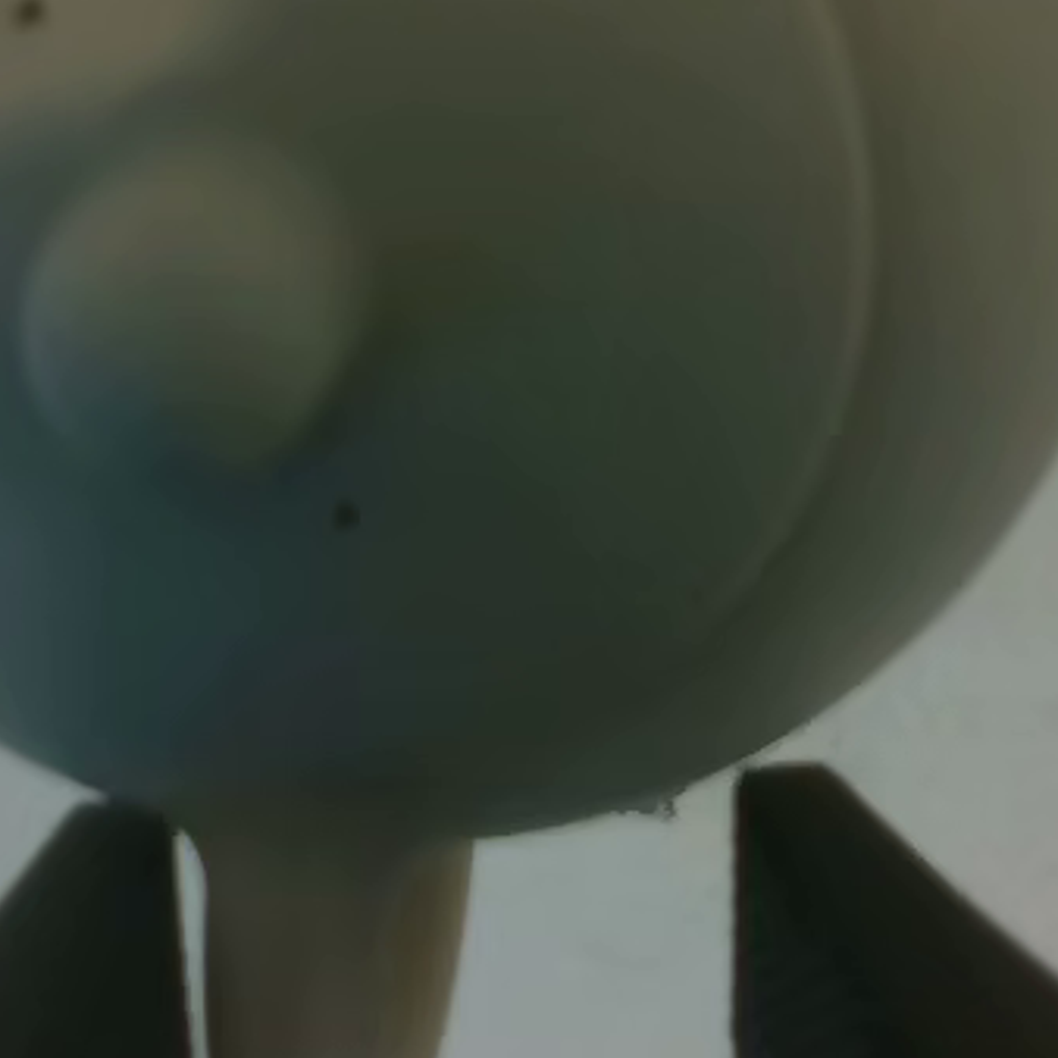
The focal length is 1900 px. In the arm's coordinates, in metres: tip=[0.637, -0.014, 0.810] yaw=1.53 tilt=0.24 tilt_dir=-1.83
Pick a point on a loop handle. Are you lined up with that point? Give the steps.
Loop handle: pixel (330, 978)
Going straight down, the gripper lands at: (406, 862)
Gap right in the picture ~ -0.002 m
Gap up in the picture ~ -0.001 m
Picture right, in the arm's axes = (cos(yaw), sin(yaw)) = (cos(1.53), sin(1.53)) = (0.041, 0.999)
Picture up, in the arm's axes = (-sin(yaw), cos(yaw)) = (-0.999, 0.041)
Move = gap right * picture right + gap up * picture up = -0.002 * (0.041, 0.999) + (-0.001) * (-0.999, 0.041) = (0.001, -0.002) m
Goal = tip + move = (0.637, -0.014) + (0.001, -0.002) = (0.638, -0.016) m
Length of the move = sqrt(0.001**2 + (-0.002)**2) = 0.002 m
Lined up (within 0.02 m)? 0.002 < 0.02, so yes
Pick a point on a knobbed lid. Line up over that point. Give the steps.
Knobbed lid: pixel (189, 311)
Going straight down, the gripper lands at: (406, 862)
Gap right in the picture ~ -0.007 m
Gap up in the picture ~ 0.043 m
Picture right, in the arm's axes = (cos(yaw), sin(yaw)) = (cos(1.53), sin(1.53)) = (0.041, 0.999)
Picture up, in the arm's axes = (-sin(yaw), cos(yaw)) = (-0.999, 0.041)
Move = gap right * picture right + gap up * picture up = -0.007 * (0.041, 0.999) + 0.043 * (-0.999, 0.041) = (-0.043, -0.005) m
Goal = tip + move = (0.637, -0.014) + (-0.043, -0.005) = (0.594, -0.019) m
Length of the move = sqrt((-0.043)**2 + (-0.005)**2) = 0.043 m
Lined up before the move (within 0.02 m)? 0.043 >= 0.02, so no
